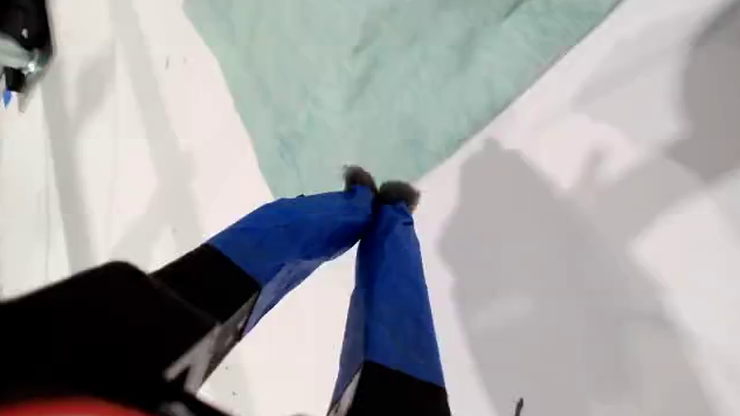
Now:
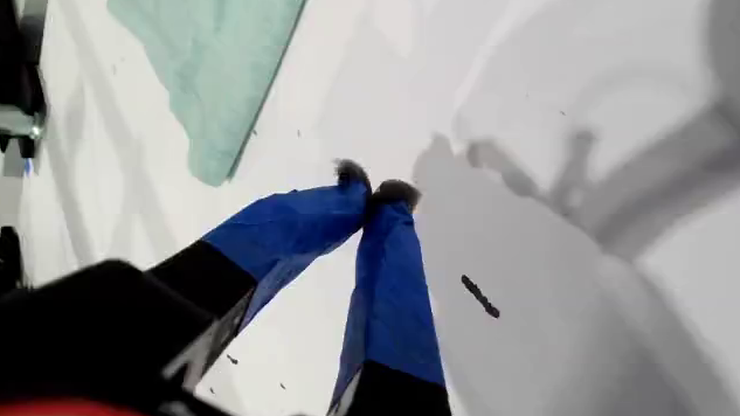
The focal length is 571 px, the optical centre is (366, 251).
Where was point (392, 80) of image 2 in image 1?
[595, 322]
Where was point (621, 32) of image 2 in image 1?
out of view
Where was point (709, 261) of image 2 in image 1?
out of view
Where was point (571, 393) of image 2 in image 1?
out of view
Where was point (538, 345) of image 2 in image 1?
out of view
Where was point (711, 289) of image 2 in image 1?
out of view
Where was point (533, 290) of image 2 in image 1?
out of view
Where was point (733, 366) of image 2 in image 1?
out of view
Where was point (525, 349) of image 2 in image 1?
out of view
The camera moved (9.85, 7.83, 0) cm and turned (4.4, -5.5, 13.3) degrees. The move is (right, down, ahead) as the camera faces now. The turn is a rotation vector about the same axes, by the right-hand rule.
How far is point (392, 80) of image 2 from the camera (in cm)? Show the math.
Same point in image 1: (595, 322)
Lens distortion: small
Corrected for the turn = (595, 322) rotated by (-4.4, 5.5, -13.3) degrees = (680, 306)
Shift in x = 680 − 392 = 288 px
Pixels from centre = 680 − 366 = 314 px
Depth = (focal length × move right − pixels from centre × move ahead) / shift = (571 × 9.85 − 314 × 0) / 288 = (5624.35 − 0) / 288 = 5624.35 / 288 = 19.5 cm
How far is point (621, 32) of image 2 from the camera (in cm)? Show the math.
Same point in image 1: out of view, so can't triangulate
Depth ≈ 13.8 cm
